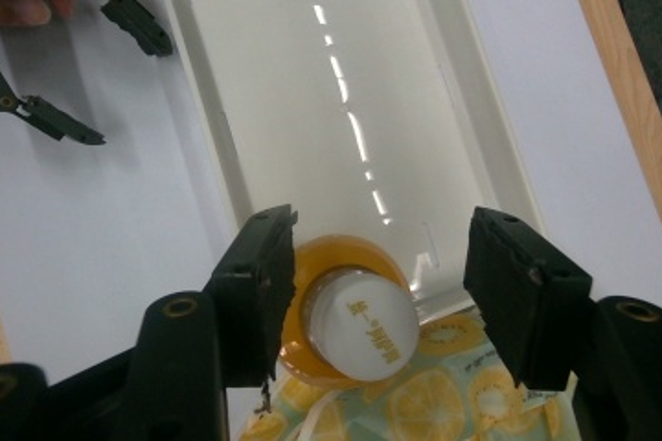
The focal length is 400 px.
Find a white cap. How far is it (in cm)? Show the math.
Pixel: (366, 335)
Endpoints: (339, 370), (385, 278)
Size in the image = √((385 − 339)² + (370 − 278)²) = 103 px
Actual size ≈ 3.4 cm
Distance from the camera = focal length × actual size / size in the image = 400 × 3.4 / 103 = 13.2 cm
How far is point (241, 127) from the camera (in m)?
0.28
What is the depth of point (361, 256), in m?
0.18
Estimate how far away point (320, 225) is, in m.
0.28
